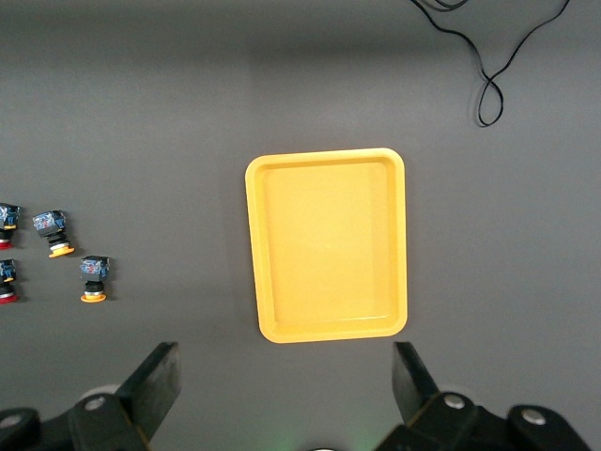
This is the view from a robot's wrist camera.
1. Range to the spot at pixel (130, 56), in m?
About 0.606 meters.
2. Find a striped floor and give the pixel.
Can't see any striped floor.
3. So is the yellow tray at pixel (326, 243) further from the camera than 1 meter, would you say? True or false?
False.
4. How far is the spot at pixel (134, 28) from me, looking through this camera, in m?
About 0.598 meters.
